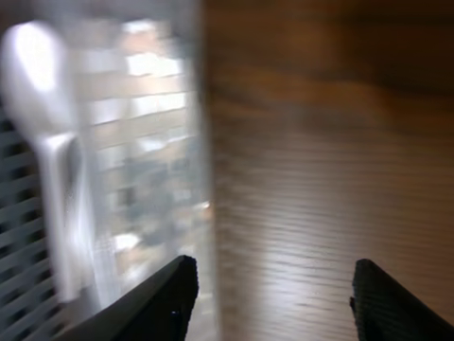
Query: How far the fingers are from the white spoon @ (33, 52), in inches?
Result: 6.7 inches
